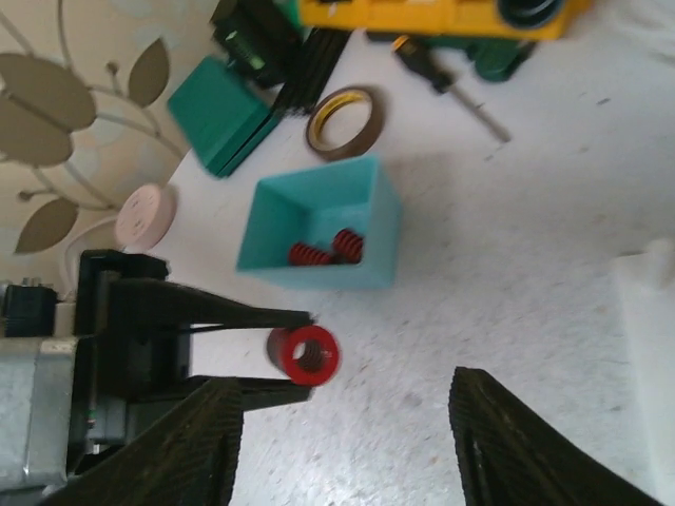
As the crow flies, the board near x=647, y=316 to the held spring near x=307, y=352 is 235 millimetres.
The teal box near x=327, y=226 has a depth from the camera of 448 millimetres.
Comparing the held spring near x=307, y=352 and the board near x=647, y=316, the smaller distance from the camera belongs to the held spring.
The actual distance between the spot at x=209, y=251 and the teal box near x=327, y=226 is close to 181 millimetres.
